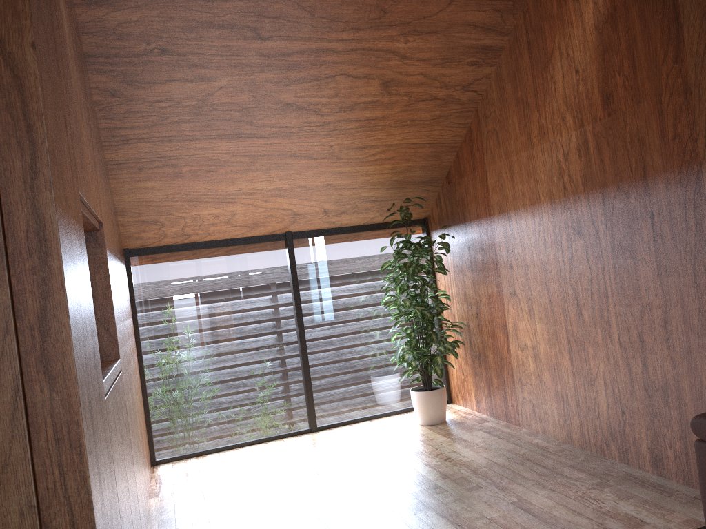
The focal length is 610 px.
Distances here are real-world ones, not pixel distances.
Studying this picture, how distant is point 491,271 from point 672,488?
5.94ft

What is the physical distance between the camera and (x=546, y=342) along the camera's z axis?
371 centimetres

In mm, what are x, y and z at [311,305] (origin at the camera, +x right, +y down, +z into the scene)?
(-400, 294, 4786)

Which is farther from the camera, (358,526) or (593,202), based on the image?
(593,202)

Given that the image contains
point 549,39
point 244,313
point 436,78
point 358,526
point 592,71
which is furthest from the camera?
point 244,313

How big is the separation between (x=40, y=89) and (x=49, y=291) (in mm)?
496

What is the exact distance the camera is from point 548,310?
3649mm

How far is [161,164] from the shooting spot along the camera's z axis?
3772 mm

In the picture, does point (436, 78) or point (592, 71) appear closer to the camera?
point (592, 71)

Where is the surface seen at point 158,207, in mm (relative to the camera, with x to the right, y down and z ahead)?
(-1371, -404, 4093)

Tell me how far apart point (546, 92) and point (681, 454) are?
1.99 meters

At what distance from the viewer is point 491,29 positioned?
360 cm

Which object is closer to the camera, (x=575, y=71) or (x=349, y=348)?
(x=575, y=71)

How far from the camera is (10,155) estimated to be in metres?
1.48

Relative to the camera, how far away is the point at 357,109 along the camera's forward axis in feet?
12.6

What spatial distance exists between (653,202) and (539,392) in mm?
1531

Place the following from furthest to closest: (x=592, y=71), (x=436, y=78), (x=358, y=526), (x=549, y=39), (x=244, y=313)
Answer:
(x=244, y=313) → (x=436, y=78) → (x=549, y=39) → (x=592, y=71) → (x=358, y=526)

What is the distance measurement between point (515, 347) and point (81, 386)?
304 cm

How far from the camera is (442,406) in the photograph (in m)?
4.46

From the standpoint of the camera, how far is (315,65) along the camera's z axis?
346 centimetres

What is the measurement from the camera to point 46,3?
1.82 m

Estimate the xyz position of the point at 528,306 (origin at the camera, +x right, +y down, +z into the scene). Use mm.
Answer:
(1040, 244, 3844)

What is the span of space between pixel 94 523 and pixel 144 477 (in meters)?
2.13
